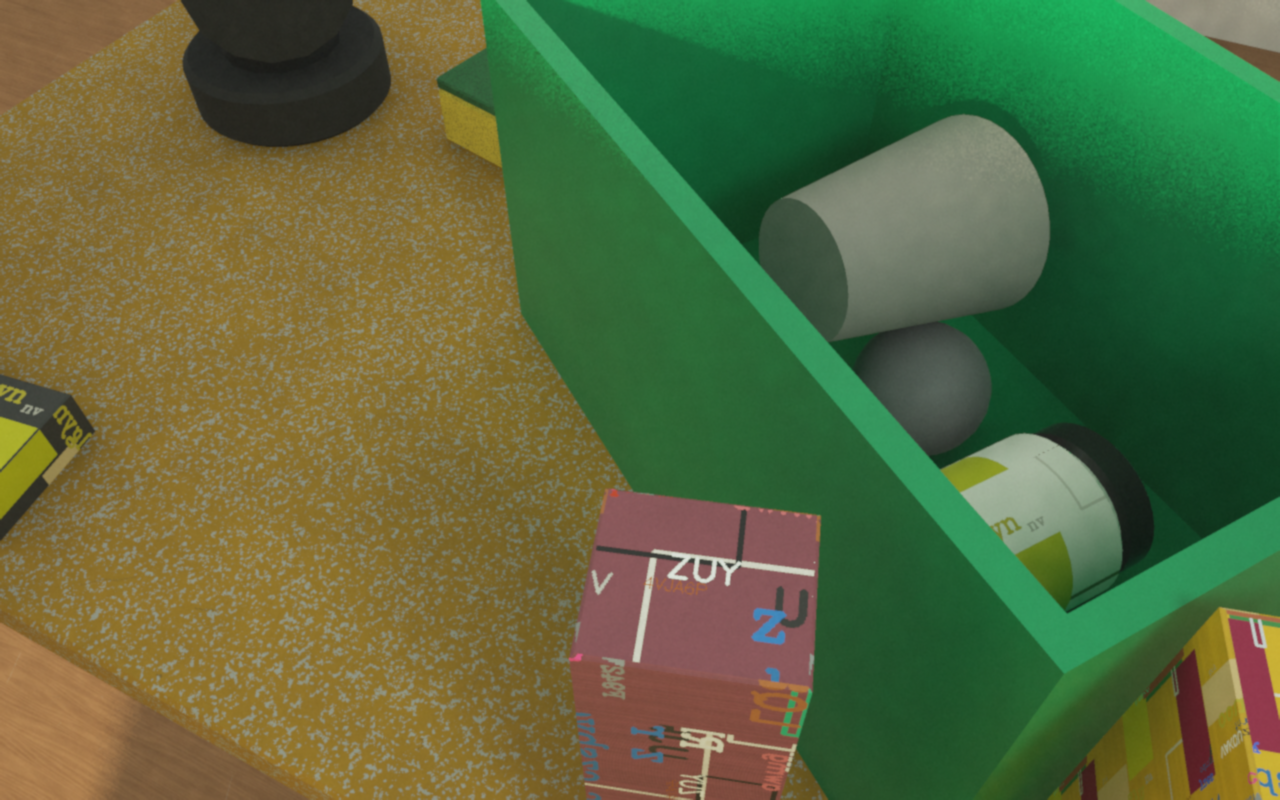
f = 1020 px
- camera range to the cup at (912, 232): 14.4 in
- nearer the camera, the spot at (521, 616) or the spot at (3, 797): The spot at (521, 616)
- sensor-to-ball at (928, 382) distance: 15.5 in
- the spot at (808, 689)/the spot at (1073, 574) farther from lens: The spot at (1073, 574)
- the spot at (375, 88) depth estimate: 23.3 in
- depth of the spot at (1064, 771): 11.6 in
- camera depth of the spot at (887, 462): 8.9 in
